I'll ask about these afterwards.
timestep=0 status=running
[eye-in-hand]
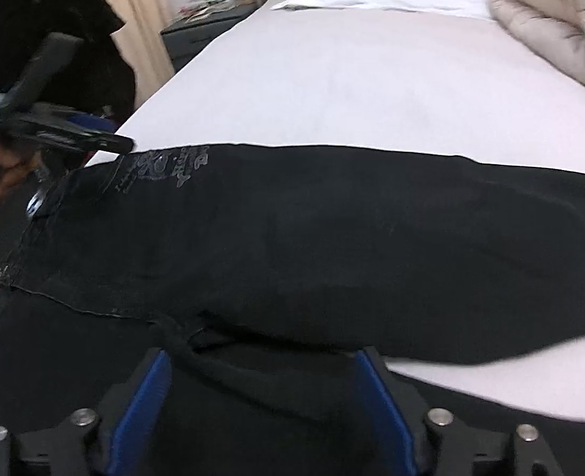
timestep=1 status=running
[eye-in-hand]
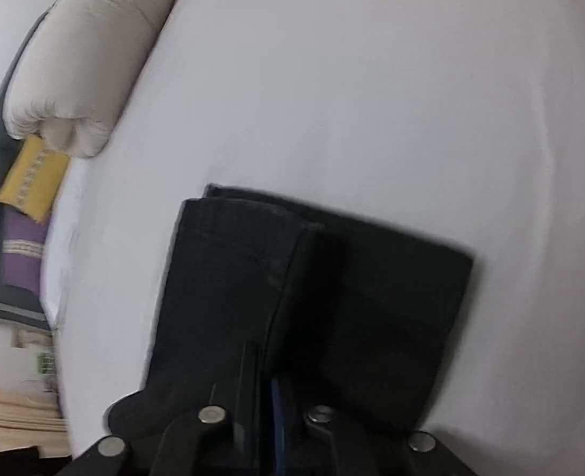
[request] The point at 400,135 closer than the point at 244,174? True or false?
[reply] True
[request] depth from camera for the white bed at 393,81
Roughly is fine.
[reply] 15 cm
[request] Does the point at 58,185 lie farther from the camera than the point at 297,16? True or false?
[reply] True
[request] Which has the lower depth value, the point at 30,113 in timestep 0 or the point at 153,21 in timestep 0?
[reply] The point at 30,113 in timestep 0
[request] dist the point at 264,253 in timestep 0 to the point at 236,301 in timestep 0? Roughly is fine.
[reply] 5 cm
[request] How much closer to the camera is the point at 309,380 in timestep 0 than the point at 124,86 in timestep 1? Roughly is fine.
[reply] 48 cm
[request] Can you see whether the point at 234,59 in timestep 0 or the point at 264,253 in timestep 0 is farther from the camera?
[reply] The point at 234,59 in timestep 0
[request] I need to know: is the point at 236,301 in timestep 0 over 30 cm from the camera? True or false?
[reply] False
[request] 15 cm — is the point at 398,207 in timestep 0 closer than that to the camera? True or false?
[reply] False
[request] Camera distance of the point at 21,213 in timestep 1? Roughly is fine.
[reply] 121 cm
